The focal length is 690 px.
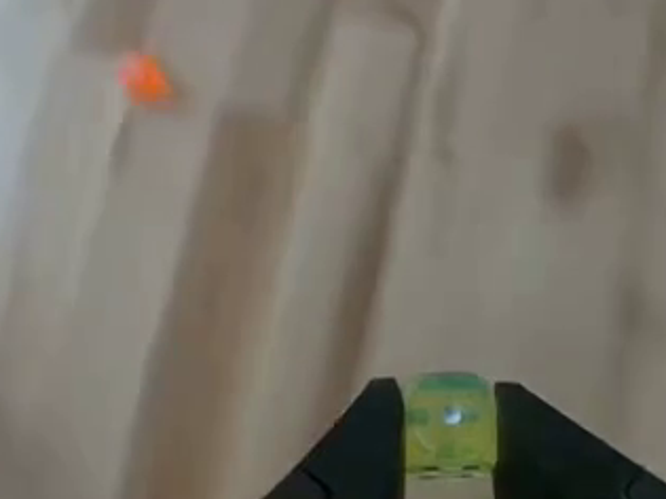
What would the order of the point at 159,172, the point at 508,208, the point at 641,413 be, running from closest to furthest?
1. the point at 641,413
2. the point at 508,208
3. the point at 159,172

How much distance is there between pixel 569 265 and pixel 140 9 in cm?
23.7

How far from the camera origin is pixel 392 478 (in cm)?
7.3

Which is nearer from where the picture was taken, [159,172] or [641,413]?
[641,413]

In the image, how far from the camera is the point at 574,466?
0.237 ft

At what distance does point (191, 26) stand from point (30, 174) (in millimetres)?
102

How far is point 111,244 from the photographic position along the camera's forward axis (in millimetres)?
310

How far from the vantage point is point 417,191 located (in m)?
0.29

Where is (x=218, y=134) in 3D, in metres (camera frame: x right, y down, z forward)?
(-0.050, -0.051, 0.317)

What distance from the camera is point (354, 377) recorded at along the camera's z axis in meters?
0.27

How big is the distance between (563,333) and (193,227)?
162 mm

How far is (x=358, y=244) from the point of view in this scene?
28.7cm

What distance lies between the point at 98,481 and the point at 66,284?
87 millimetres

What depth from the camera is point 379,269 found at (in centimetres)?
28.1

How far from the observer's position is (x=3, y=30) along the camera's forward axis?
36.1 centimetres

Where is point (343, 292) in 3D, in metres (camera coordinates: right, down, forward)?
(0.005, 0.018, 0.281)

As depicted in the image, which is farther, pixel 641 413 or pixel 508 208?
pixel 508 208

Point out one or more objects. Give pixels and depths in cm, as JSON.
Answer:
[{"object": "tiny green die", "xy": [445, 428], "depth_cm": 9.4}]
